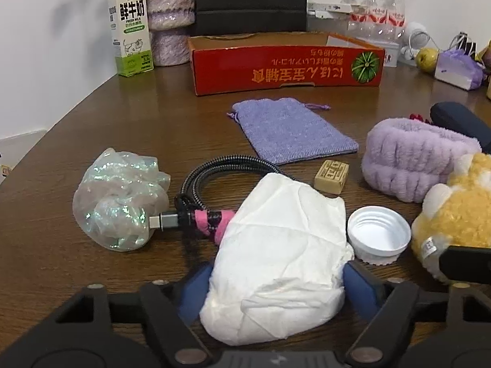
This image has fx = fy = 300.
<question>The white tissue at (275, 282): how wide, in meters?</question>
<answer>The real-world width of the white tissue at (275, 282) is close to 0.062 meters.</answer>
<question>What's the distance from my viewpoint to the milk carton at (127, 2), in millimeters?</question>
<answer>From the lens, the milk carton at (127, 2) is about 487 millimeters away.</answer>
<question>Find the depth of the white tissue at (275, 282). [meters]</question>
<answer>The white tissue at (275, 282) lies at roughly 0.128 meters from the camera.</answer>
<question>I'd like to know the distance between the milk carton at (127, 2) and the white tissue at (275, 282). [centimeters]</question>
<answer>A string stretched from the milk carton at (127, 2) to the white tissue at (275, 282) would measure 65.9 centimeters.</answer>
